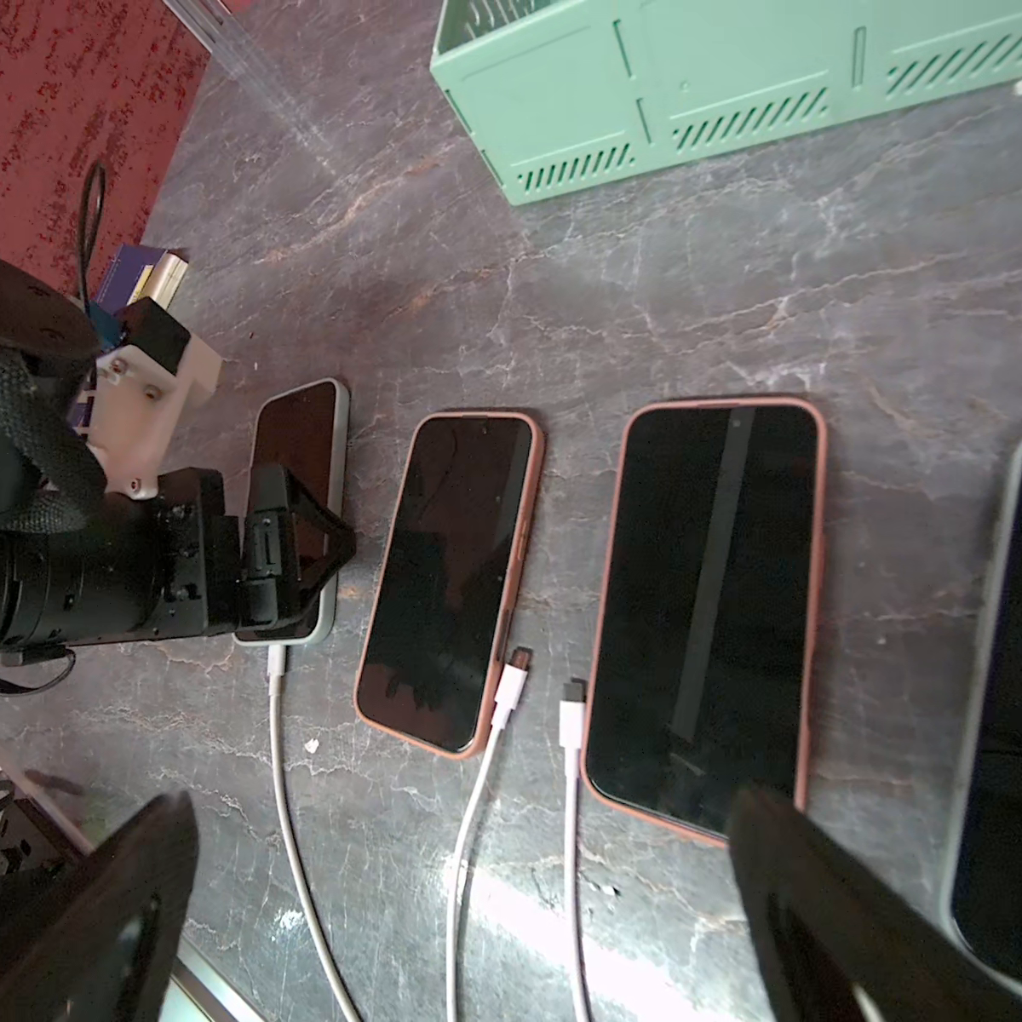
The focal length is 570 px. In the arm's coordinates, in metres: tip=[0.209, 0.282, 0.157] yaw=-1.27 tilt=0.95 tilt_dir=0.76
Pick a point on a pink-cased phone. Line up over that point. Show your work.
Pink-cased phone: pixel (536, 452)
Spot straight below the gripper: (663, 777)
Error right in the image: about -0.042 m
Error up in the image: about 0.128 m
Image right, in the arm's axes = (cos(yaw), sin(yaw)) = (cos(-1.27), sin(-1.27)) = (0.296, -0.955)
Image up, in the arm's axes = (-sin(yaw), cos(yaw)) = (0.955, 0.296)
Move = error right * image right + error up * image up = -0.042 * (0.296, -0.955) + 0.128 * (0.955, 0.296) = (0.110, 0.078) m
New position = tip + move = (0.209, 0.282) + (0.110, 0.078) = (0.319, 0.360) m
Distance to move = sqrt(0.110^2 + 0.078^2) = 0.135 m
Lined up already (within 0.02 m)? 0.135 >= 0.02, so no
